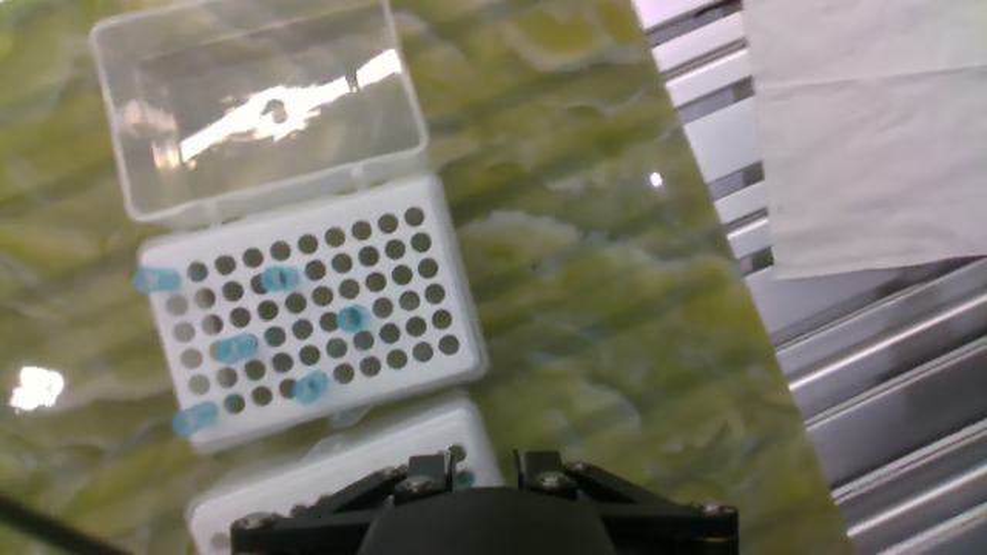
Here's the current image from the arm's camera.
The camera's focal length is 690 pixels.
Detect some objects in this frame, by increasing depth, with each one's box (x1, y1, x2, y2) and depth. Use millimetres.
- blue microcentrifuge tube: [216, 333, 259, 365], 253 mm
- blue microcentrifuge tube: [133, 268, 180, 294], 256 mm
- blue microcentrifuge tube: [173, 401, 219, 438], 257 mm
- blue microcentrifuge tube: [293, 372, 328, 405], 260 mm
- blue microcentrifuge tube: [261, 267, 299, 293], 260 mm
- blue microcentrifuge tube: [336, 305, 369, 333], 265 mm
- white paper sheet: [745, 0, 987, 278], 339 mm

